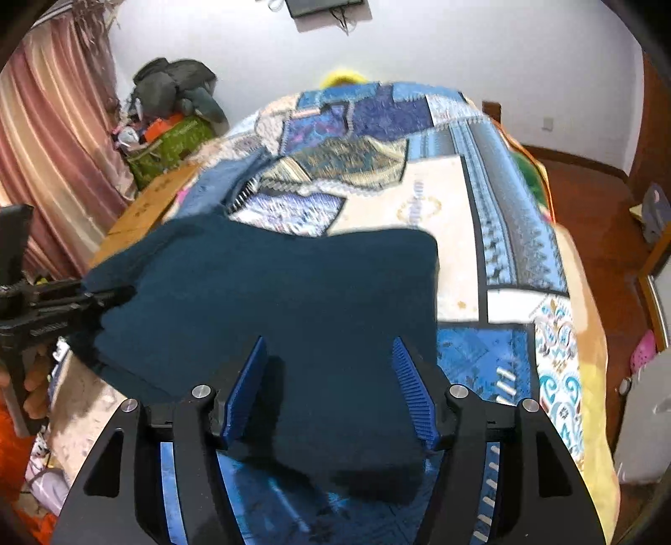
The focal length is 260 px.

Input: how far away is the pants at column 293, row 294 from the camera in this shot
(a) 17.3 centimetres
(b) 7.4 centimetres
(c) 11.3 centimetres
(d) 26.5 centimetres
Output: a
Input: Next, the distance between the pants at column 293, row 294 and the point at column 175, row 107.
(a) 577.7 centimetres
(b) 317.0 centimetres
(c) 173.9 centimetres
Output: c
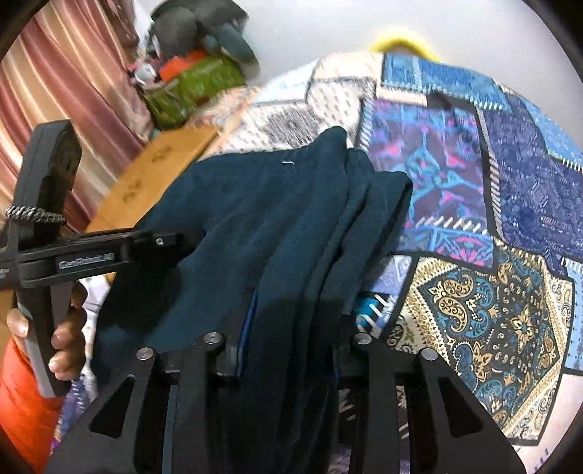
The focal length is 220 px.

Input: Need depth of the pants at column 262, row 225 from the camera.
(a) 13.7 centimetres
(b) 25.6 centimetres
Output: a
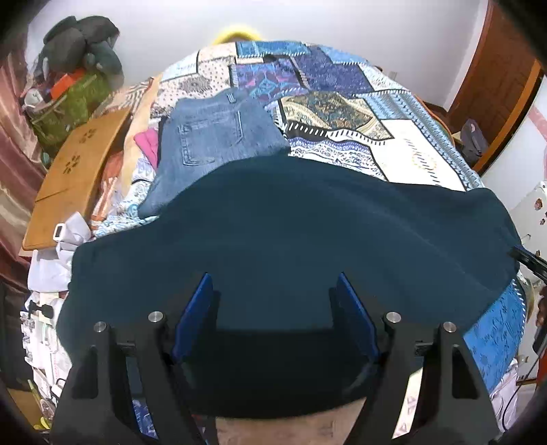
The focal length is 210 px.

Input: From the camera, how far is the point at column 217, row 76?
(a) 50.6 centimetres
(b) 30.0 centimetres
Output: a
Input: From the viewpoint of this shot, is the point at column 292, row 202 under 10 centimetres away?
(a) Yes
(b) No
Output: b
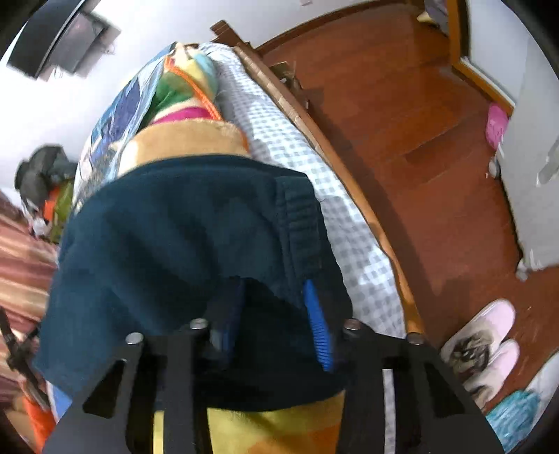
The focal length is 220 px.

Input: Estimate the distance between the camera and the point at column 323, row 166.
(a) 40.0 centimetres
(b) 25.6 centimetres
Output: b
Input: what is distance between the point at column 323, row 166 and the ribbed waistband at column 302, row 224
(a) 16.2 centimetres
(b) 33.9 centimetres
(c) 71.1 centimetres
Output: a
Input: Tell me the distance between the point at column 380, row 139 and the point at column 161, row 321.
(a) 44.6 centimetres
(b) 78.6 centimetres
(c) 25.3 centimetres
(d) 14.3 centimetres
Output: b
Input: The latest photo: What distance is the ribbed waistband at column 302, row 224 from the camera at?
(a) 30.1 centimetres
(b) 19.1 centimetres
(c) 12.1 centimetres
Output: c
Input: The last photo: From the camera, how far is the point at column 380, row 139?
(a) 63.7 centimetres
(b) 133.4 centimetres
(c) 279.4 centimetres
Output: a
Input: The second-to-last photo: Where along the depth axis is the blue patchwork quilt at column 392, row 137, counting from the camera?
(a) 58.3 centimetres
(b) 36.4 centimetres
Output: b
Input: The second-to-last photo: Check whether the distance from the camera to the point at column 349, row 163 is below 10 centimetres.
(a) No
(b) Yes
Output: a
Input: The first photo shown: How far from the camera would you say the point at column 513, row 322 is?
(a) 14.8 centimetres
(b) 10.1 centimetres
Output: a
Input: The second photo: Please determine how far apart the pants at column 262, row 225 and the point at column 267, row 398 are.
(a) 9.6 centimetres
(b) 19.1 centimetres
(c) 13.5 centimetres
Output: a
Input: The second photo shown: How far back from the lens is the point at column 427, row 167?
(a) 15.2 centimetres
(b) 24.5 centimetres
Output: b
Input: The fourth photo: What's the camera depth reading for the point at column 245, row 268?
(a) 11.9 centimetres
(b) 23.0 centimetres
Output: a
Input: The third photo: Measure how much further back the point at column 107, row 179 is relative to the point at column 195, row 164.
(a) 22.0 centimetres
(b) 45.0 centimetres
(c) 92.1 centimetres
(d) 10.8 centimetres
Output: d
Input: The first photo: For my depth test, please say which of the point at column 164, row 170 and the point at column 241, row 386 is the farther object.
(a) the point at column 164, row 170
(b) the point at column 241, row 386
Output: a
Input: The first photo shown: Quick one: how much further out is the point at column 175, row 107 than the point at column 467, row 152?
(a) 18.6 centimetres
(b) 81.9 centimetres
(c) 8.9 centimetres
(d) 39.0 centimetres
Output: b
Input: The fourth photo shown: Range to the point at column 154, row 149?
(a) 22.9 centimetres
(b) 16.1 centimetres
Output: b
